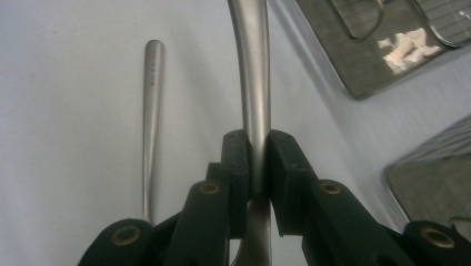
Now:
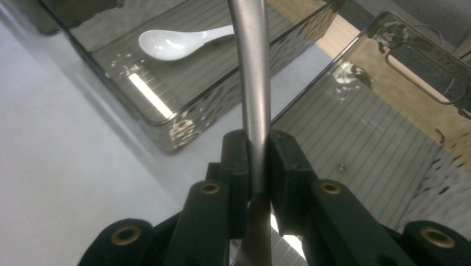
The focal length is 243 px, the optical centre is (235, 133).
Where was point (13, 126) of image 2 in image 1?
[192, 12]
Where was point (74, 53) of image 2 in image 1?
out of view
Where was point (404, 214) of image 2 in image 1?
out of view
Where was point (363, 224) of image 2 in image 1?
on the gripper
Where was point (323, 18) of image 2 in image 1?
out of view
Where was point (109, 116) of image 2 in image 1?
[293, 34]
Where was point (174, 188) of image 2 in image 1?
[353, 139]
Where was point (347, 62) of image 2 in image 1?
out of view
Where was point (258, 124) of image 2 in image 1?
moved
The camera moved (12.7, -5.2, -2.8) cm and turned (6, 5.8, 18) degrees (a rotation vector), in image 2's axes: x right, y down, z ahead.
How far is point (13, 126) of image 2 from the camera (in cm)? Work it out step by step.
Match in image 1: (192, 12)
Lens distortion: small
Without the rotation = (192, 12) rotated by (-6, -5.8, -18) degrees = (137, 61)
Disparity in x = 137 − 13 = 124 px
Pixels from centre = 137 − 235 = -98 px
Depth = (focal length × move right − pixels from centre × move ahead) / disparity = (243 × 12.7 − (-98) × (-2.8)) / 124 = (3086.1 − 274.4) / 124 = 2811.7 / 124 = 22.7 cm
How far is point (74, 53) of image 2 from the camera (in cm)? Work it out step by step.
Match in image 1: out of view, so can't triangulate
Depth by eye ≈ 25.8 cm
